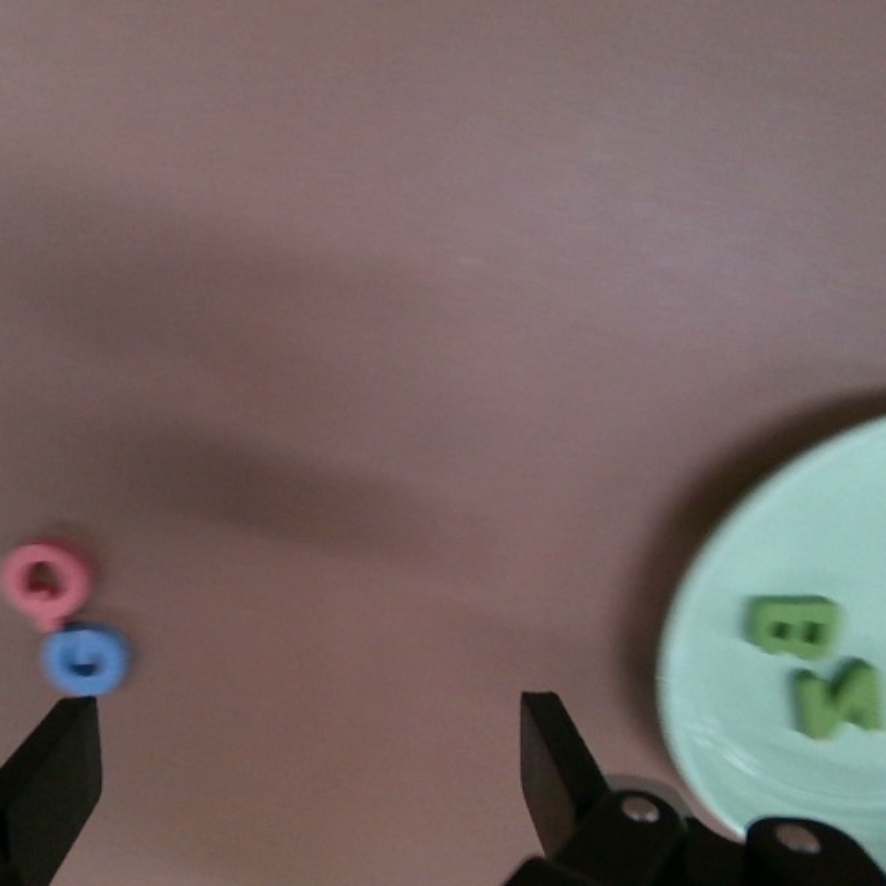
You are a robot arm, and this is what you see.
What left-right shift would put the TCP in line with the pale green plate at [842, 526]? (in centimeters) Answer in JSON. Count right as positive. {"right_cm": 19.6}
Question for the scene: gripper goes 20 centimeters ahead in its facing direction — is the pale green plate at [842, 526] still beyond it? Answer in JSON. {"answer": false}
